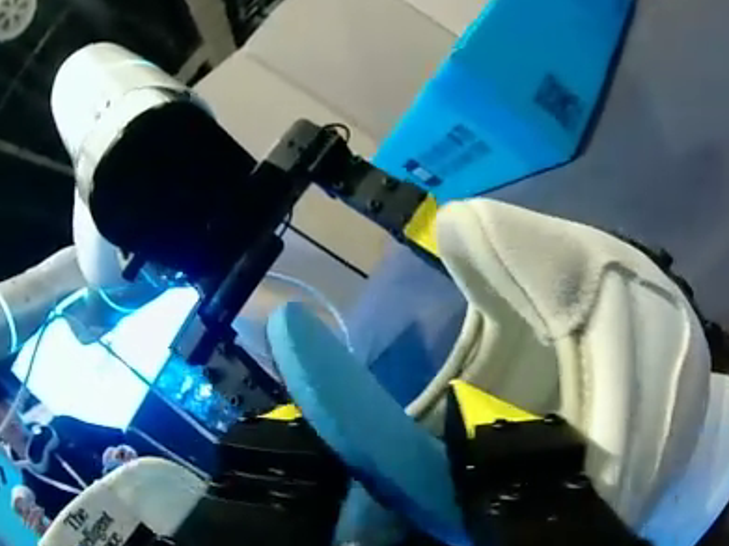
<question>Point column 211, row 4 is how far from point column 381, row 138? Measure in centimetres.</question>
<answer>About 384.0 cm</answer>
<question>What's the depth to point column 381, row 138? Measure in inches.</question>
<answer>About 77.1 in</answer>
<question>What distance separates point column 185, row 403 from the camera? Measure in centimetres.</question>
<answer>About 193.4 cm</answer>
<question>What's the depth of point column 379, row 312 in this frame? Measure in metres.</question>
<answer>About 0.619 m</answer>
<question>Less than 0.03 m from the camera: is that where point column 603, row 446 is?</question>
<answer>Nope</answer>
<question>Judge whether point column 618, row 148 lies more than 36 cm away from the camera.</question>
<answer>Nope</answer>
